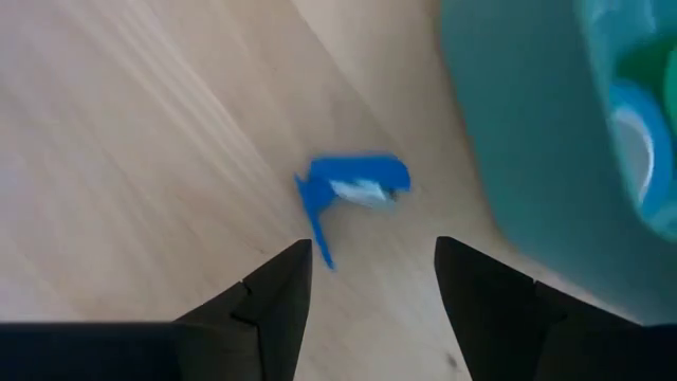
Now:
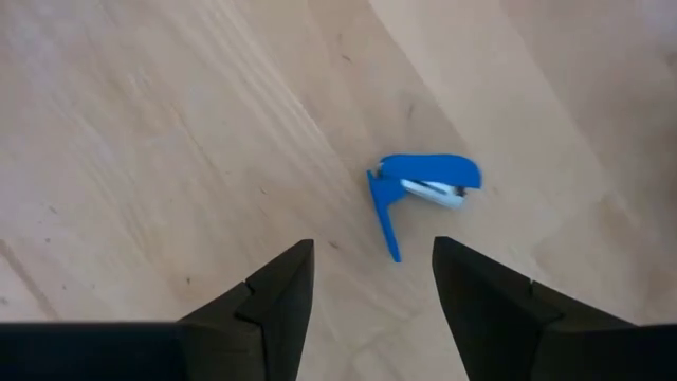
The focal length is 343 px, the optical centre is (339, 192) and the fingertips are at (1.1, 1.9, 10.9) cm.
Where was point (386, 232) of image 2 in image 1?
[319, 238]
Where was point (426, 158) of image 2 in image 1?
[356, 157]
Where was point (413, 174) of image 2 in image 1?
[343, 174]
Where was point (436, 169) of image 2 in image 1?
[366, 169]
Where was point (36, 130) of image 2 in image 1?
out of view
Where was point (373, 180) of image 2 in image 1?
[303, 184]
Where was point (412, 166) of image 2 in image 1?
[342, 167]
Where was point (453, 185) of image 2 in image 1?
[384, 186]
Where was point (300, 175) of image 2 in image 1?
[225, 181]
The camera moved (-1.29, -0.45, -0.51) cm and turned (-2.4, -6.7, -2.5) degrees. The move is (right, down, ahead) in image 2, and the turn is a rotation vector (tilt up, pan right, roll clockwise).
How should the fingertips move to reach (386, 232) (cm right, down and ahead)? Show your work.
Match in image 1: (319, 238)
Lens distortion: small
With the camera's turn undone = (319, 238) rotated by (2.4, 6.7, 2.5) degrees = (357, 223)
Disparity in x = 357 − 386 = -29 px
Pixels from centre = 357 − 339 = 18 px
Depth = (focal length × move right − pixels from centre × move ahead) ÷ disparity = (343 × (-1.29) − 18 × (-0.51)) ÷ (-29) = (-442.47 − (-9.18)) ÷ (-29) = -433.29 ÷ (-29) = 14.9 cm
Right of the camera = (x − centre x) × depth ÷ focal length = (386 − 339) × 14.9 ÷ 343 = 2.0 cm
Down from the camera = (y − centre y) × depth ÷ focal length = (232 − 192) × 14.9 ÷ 343 = 1.7 cm
Offset = (right, down, depth) − fingertips = (2.0, 1.7, 14.9) − (1.1, 1.9, 10.9) = (0.9, -0.2, 4.0) cm
Between the fingers? no
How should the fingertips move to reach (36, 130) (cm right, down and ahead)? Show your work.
Match in image 1: out of view, so can't triangulate
Estimated depth ≈ 14.3 cm
Right of the camera ≈ -12.8 cm
Down from the camera ≈ -2.6 cm
Offset = (right, down, depth) − fingertips = (-12.8, -2.6, 14.3) − (1.1, 1.9, 10.9) = (-13.9, -4.5, 3.4) cm
Between the fingers? no
